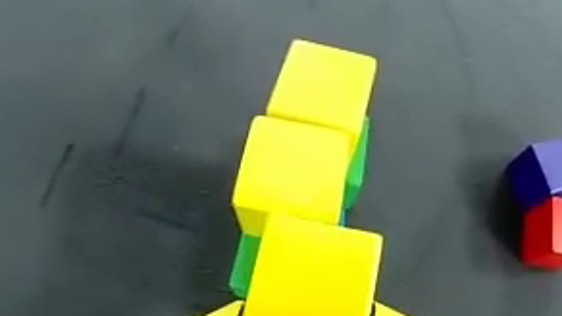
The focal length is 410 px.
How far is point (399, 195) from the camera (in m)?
0.211
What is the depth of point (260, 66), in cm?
24.4
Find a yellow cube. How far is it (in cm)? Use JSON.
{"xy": [316, 270], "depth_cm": 9.6}
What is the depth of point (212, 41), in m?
0.251
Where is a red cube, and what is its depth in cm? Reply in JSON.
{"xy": [561, 222], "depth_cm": 17.6}
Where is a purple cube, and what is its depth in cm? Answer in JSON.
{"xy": [547, 168], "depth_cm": 18.9}
